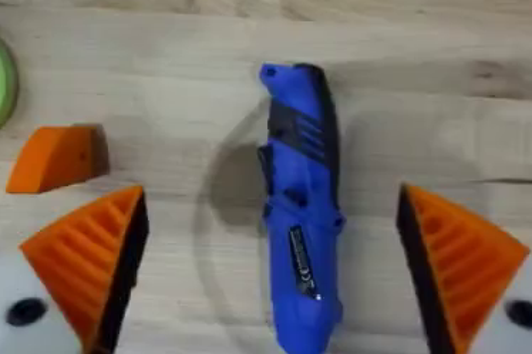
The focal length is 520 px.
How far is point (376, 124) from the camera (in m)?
0.373
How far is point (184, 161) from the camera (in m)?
0.382
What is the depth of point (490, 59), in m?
0.365
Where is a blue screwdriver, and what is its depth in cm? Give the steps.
Location: (300, 222)
Endpoints: (266, 226), (341, 224)
Span in the image = sqrt((341 - 266)**2 + (226 - 224)**2) = 75 px
Real span ~ 5.1 cm
Distance from the camera = focal length * real span / span in the image = 520 * 5.1 / 75 = 35.4 cm
